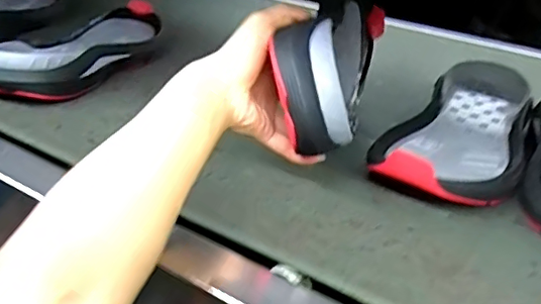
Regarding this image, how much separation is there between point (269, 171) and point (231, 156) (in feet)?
0.146

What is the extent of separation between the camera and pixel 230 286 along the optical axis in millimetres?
461

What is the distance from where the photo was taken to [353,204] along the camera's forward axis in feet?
1.501

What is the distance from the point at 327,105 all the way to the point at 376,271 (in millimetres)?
121

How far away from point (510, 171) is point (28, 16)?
0.648 m

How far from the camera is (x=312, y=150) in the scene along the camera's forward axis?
0.433 metres

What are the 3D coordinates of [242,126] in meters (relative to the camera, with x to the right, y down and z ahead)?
(-0.021, -0.018, 0.425)

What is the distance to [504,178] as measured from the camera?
47.4cm

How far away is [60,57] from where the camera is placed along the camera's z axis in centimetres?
59.0

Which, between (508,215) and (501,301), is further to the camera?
(508,215)

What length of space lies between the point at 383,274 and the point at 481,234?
103 millimetres

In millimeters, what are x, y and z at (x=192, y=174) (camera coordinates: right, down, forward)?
(-52, 15, 368)

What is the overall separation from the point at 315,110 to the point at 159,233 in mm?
149

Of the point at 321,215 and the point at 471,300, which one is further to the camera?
the point at 321,215

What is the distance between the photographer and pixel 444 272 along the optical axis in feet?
1.265

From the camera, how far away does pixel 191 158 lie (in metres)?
0.365

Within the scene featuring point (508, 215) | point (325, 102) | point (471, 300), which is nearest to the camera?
point (471, 300)

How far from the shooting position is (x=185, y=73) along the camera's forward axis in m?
0.397

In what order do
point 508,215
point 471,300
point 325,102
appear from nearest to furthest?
point 471,300, point 325,102, point 508,215

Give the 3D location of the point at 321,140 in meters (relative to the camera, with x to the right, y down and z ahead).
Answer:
(0.038, -0.007, 0.426)

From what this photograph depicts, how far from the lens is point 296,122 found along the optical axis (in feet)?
1.348

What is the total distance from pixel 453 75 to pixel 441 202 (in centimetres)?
23.4

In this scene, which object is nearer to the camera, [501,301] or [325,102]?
[501,301]
